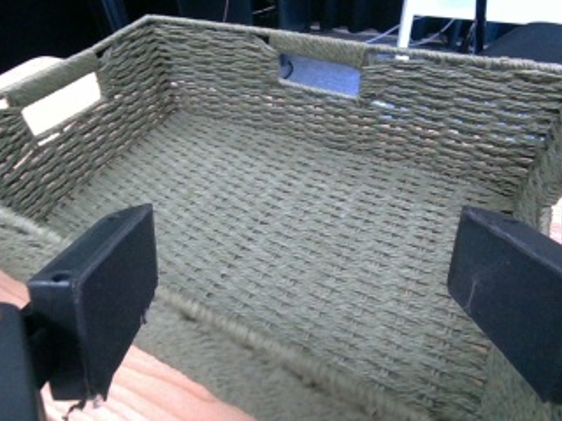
Looking through the camera, the spot at (445, 211) is about 326 mm away.
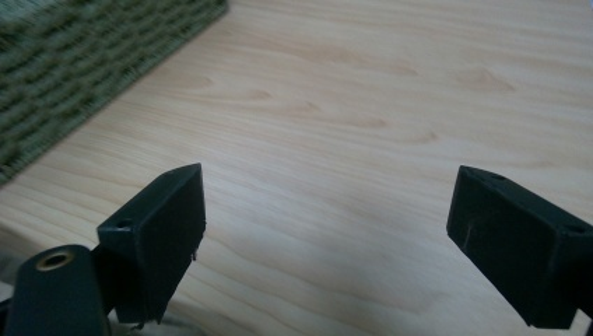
Looking through the camera, the spot at (213, 45) is about 258 mm away.
